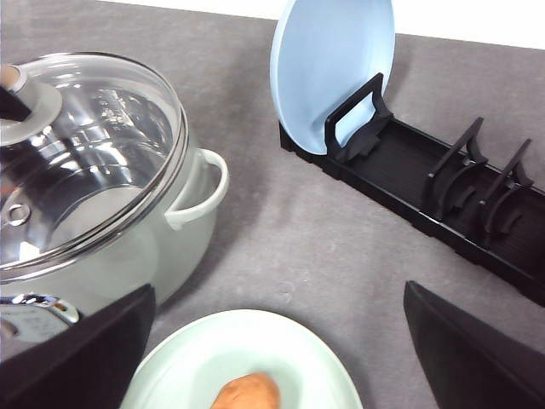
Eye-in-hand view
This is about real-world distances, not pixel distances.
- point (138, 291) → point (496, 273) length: 369 mm
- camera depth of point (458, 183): 421 mm
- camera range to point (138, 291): 119 mm
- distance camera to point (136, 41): 670 mm
